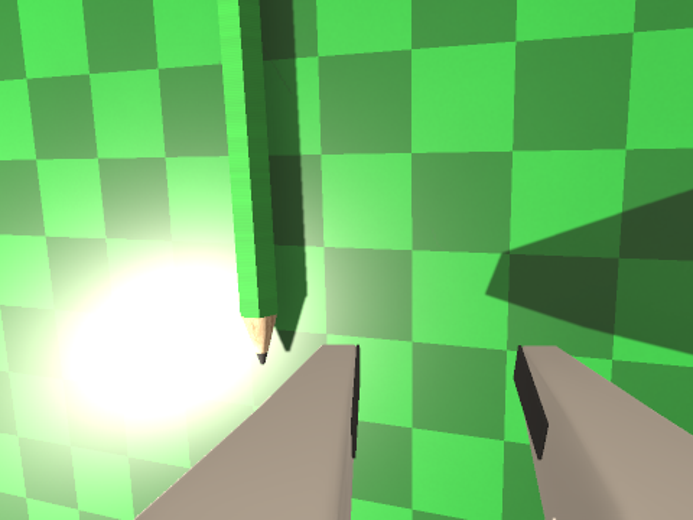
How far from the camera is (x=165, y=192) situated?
14.6 centimetres

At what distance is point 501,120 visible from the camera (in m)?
0.11

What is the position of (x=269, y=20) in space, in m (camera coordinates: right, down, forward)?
(-0.018, -0.055, 0.128)

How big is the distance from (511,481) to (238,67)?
0.11 meters

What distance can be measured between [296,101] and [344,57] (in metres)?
0.01

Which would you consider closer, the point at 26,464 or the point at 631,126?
the point at 631,126

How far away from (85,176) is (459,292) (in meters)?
0.11

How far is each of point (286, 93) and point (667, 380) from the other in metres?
0.10

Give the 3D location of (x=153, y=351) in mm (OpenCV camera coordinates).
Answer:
(-53, 25, 157)

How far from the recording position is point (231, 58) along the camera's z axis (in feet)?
0.40

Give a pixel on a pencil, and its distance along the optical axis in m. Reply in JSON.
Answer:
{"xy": [249, 168], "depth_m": 0.125}

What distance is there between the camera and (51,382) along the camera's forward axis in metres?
0.17

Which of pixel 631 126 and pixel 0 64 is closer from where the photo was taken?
pixel 631 126

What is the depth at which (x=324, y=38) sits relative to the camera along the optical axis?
0.406 feet

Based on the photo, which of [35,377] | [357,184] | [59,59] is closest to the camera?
[357,184]

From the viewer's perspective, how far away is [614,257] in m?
0.11

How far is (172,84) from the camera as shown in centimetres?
14.0

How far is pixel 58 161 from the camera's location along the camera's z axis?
0.16 m
